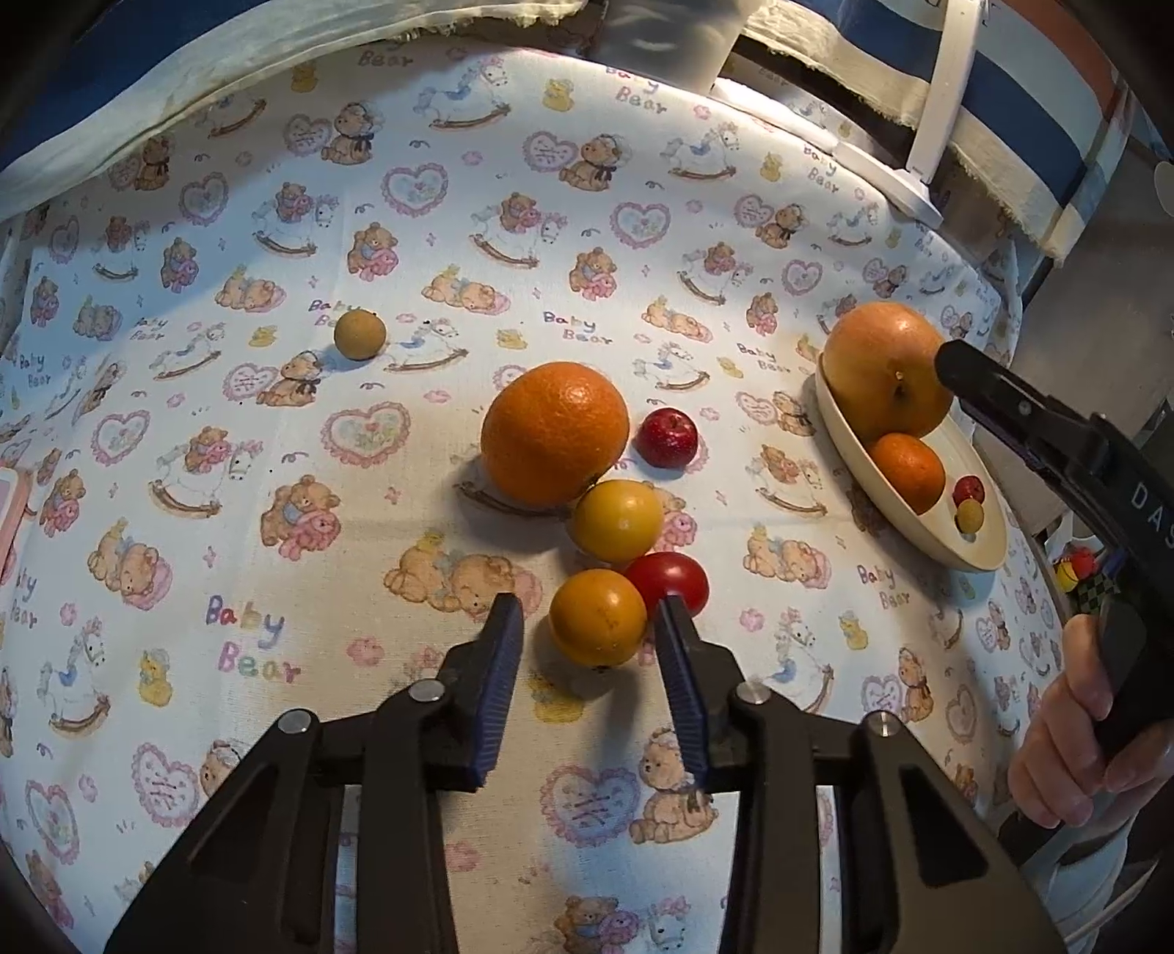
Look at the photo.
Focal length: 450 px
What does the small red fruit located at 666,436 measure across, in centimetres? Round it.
About 3 cm, judging by the image.
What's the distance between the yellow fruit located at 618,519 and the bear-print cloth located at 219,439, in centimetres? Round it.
16 cm or so.
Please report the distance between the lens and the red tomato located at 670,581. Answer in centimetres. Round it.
Approximately 14 cm.
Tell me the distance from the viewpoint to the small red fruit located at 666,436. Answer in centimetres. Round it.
Roughly 18 cm.
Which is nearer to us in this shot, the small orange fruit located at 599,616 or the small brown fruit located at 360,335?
Should be the small orange fruit.
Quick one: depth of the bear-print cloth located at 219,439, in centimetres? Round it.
I'd estimate 14 cm.
